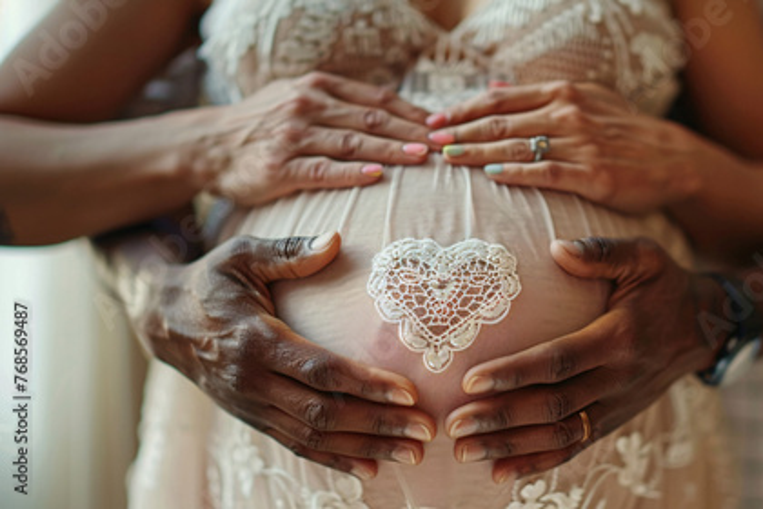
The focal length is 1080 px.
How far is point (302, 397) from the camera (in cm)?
55.4
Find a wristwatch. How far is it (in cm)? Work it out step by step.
Pixel: (736, 339)
Edges: (727, 384), (740, 286)
Size in pixels = sqrt((740 - 727)^2 + (384 - 286)^2) = 99 px
Actual size: about 6.0 cm
Distance from the camera = focal length * actual size / size in pixels = 1080 * 6.0 / 99 = 65.5 cm
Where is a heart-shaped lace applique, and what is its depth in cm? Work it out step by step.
Pixel: (442, 293)
Edges: (376, 302), (518, 282)
Size in pixels = sqrt((518 - 376)^2 + (302 - 282)^2) = 143 px
Actual size: about 7.4 cm
Distance from the camera = focal length * actual size / size in pixels = 1080 * 7.4 / 143 = 55.9 cm
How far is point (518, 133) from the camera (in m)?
0.62
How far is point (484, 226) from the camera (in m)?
0.58
